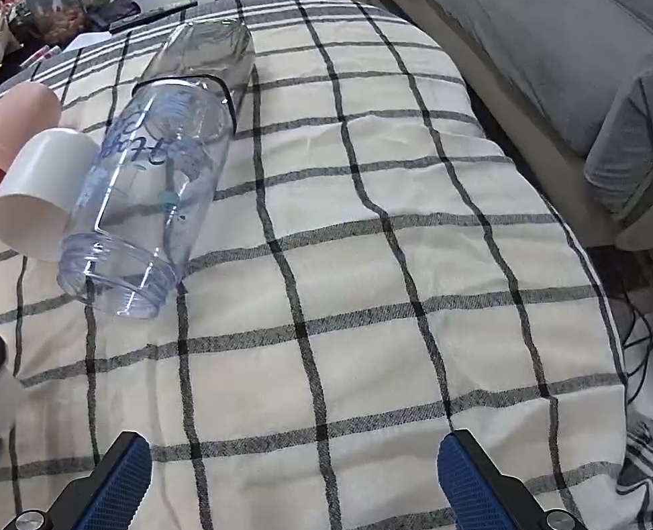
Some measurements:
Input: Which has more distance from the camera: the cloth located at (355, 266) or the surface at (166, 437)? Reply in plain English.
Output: It would be the cloth located at (355, 266).
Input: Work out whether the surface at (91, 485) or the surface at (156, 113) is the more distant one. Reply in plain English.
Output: That's the surface at (156, 113).
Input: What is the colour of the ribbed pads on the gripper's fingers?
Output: Blue
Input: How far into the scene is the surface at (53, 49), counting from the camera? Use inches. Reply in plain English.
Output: Roughly 21.0 in from the viewpoint.
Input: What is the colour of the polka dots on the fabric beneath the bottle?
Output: The fabric is checked, not polka-dotted.
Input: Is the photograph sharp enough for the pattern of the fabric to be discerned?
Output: Yes, the pattern of the fabric is clearly discernible.
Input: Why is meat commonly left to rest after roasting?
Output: Resting allows the juices to redistribute, so that the meat remains moist when it is carved.
